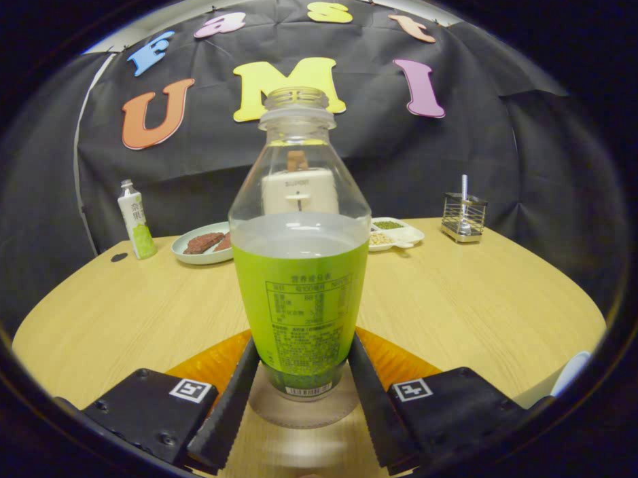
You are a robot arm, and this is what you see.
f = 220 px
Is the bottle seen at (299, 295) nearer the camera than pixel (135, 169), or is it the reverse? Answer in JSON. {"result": "bottle seen at (299, 295)"}
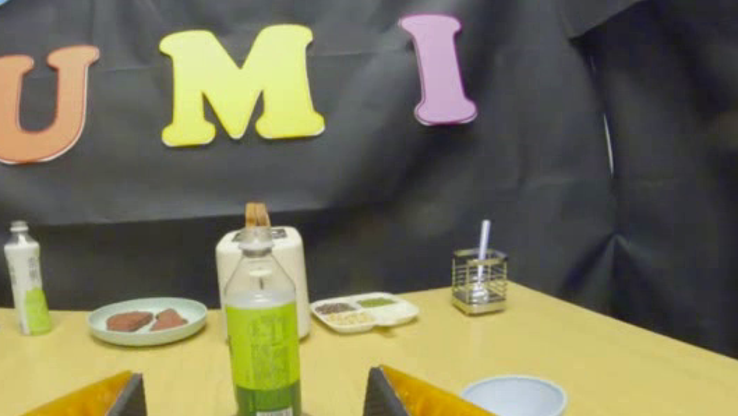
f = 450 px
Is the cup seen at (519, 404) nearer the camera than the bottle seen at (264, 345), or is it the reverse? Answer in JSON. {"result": "cup"}
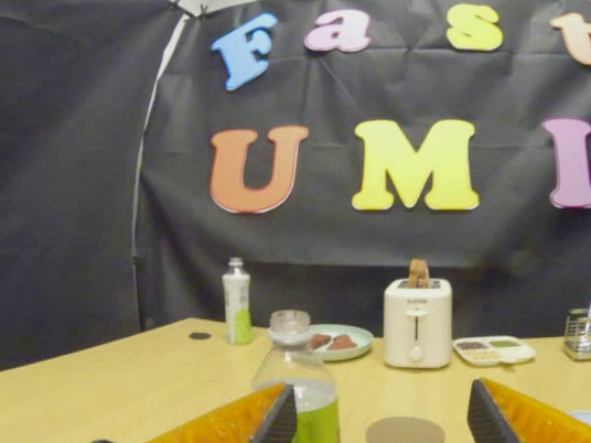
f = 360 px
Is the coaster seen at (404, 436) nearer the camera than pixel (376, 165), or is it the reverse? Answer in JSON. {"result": "coaster seen at (404, 436)"}
